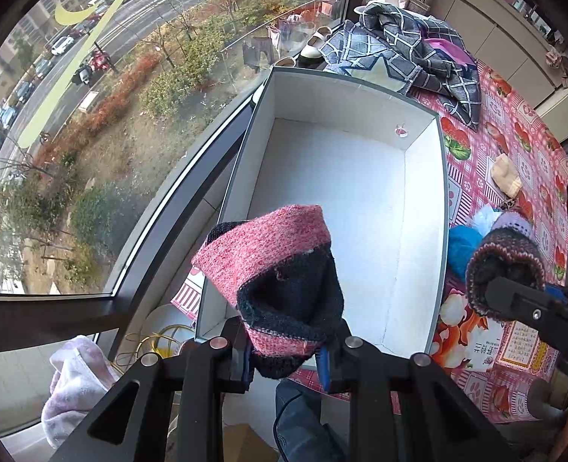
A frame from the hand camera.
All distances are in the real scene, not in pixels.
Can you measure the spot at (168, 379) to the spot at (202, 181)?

Around 67.8 cm.

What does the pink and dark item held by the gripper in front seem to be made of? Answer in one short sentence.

It seems to be made of a soft knitted fabric.

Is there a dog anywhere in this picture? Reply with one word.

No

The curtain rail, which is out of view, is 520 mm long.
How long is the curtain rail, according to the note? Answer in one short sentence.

The curtain rail is 520 mm long.

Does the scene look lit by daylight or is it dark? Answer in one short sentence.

The scene looks brightly lit by daylight.

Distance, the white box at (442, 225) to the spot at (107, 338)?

Around 96.0 cm.

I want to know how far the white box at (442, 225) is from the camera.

Around 18.4 cm.

